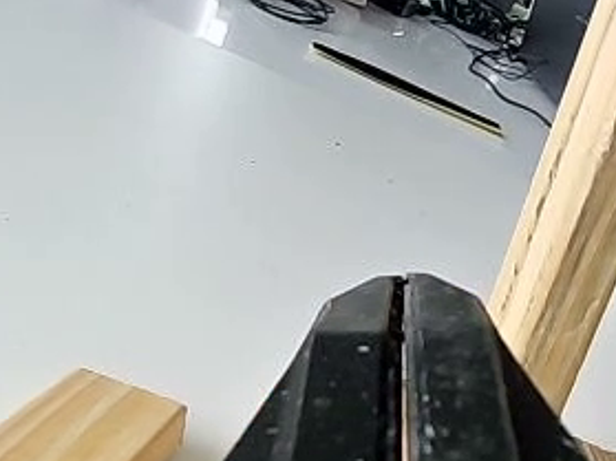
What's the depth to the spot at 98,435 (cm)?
About 18.1cm from the camera.

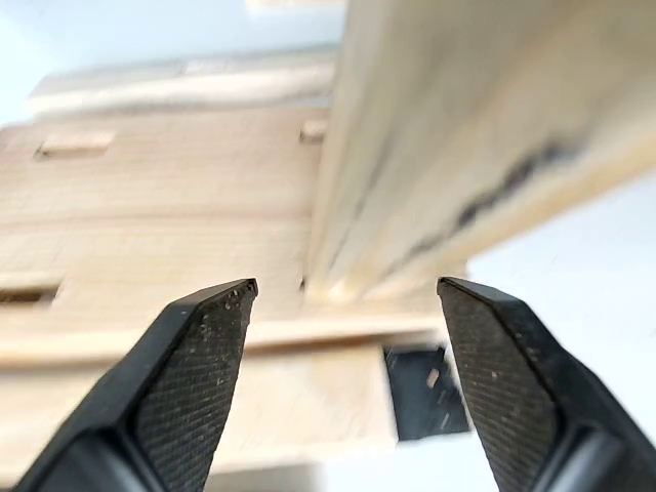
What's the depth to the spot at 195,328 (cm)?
About 6.5cm from the camera.

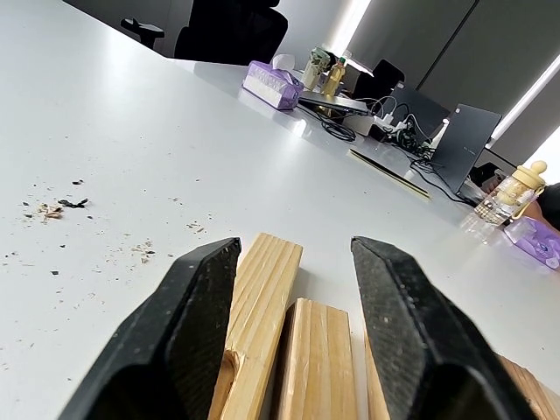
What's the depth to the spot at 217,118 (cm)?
About 36.8cm from the camera.

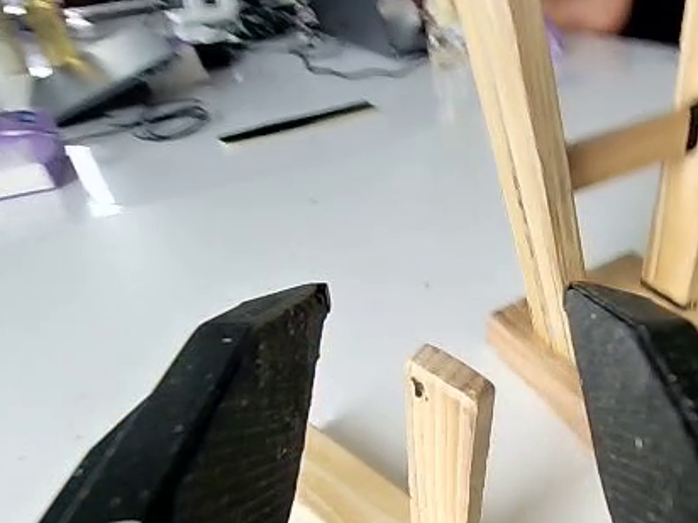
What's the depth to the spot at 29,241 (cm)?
About 53.7cm from the camera.

